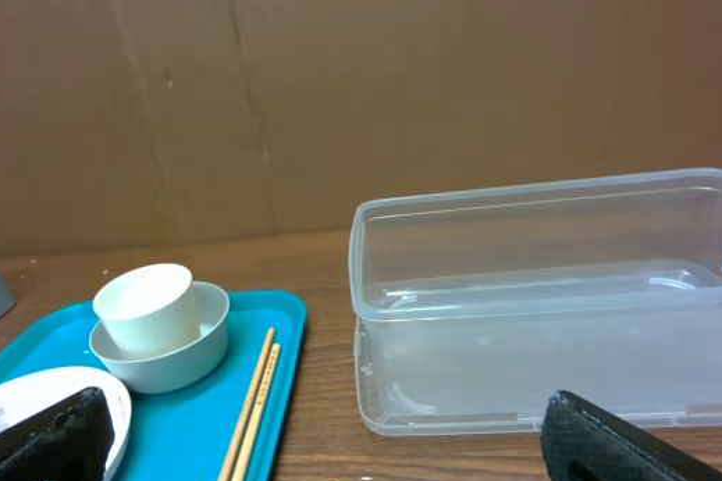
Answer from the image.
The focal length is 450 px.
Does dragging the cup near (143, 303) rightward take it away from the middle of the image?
no
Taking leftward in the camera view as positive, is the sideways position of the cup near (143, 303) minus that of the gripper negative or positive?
positive
